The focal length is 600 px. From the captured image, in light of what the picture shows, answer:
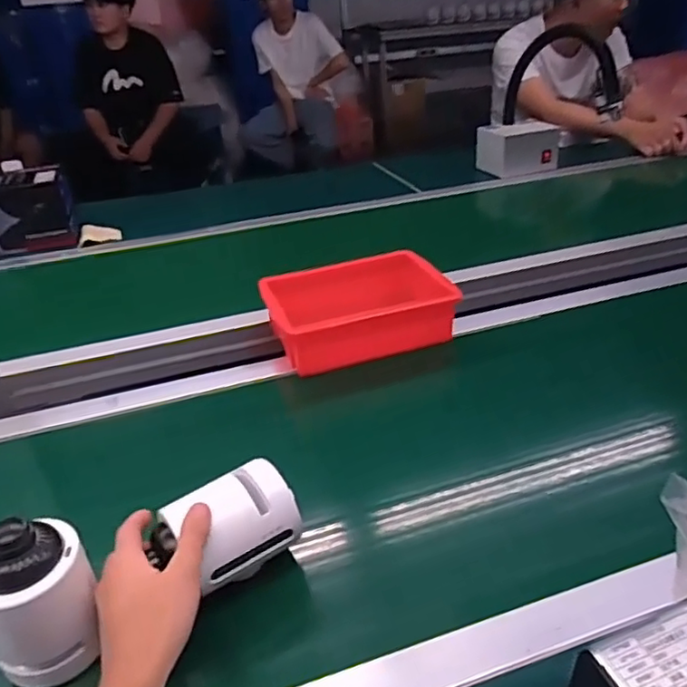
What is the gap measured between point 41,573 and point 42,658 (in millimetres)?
72

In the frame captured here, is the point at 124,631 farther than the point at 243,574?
No

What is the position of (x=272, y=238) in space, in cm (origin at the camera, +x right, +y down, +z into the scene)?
(-20.2, -29.7, 169.2)

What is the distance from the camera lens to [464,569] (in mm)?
727

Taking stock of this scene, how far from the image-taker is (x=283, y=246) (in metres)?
1.709

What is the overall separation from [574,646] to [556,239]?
1701 millimetres

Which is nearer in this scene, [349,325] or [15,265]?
[349,325]

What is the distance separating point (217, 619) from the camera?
0.528 metres

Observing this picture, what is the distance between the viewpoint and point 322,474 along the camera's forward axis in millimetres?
1107

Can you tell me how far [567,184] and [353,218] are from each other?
0.643 metres

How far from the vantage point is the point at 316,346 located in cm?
75.1

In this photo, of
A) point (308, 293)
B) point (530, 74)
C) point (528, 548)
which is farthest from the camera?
point (530, 74)

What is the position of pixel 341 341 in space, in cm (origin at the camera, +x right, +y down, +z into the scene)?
(-0.3, -0.3, 75.7)

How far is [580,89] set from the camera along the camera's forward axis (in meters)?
1.759

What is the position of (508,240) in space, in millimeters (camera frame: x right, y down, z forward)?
(557, -346, 2007)

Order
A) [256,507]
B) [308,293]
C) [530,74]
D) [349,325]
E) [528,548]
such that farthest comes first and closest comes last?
[530,74]
[308,293]
[349,325]
[528,548]
[256,507]

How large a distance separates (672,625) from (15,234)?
126.2 cm

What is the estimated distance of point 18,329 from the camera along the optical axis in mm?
1211

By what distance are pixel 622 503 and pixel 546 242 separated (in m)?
1.510

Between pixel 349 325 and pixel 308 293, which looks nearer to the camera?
pixel 349 325

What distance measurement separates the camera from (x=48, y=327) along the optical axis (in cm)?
122.8

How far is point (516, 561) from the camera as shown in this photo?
2.260ft
